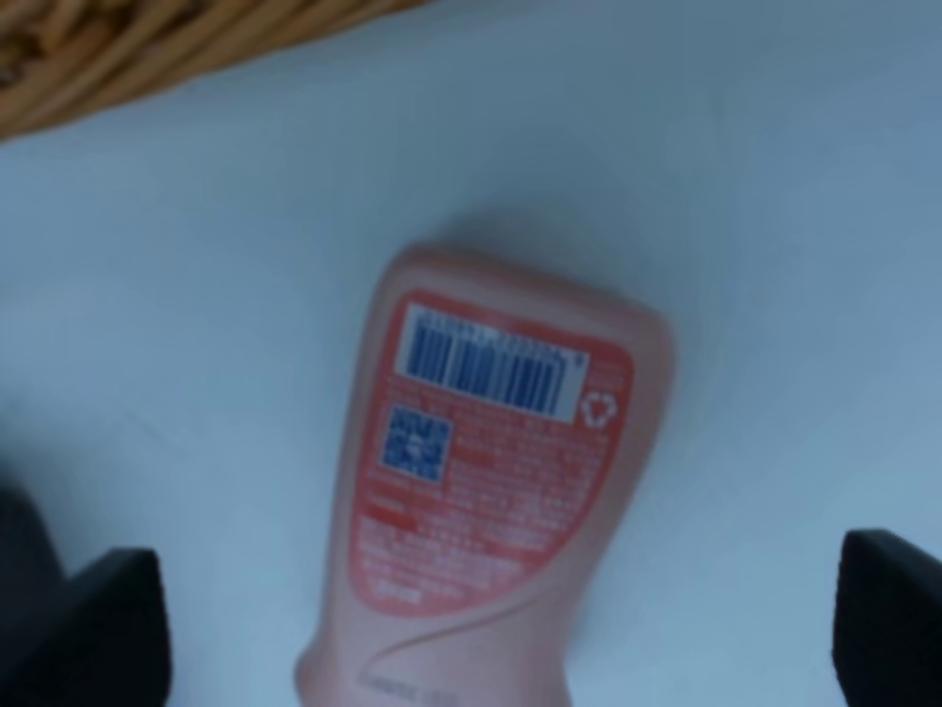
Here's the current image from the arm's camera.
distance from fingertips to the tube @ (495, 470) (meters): 0.04
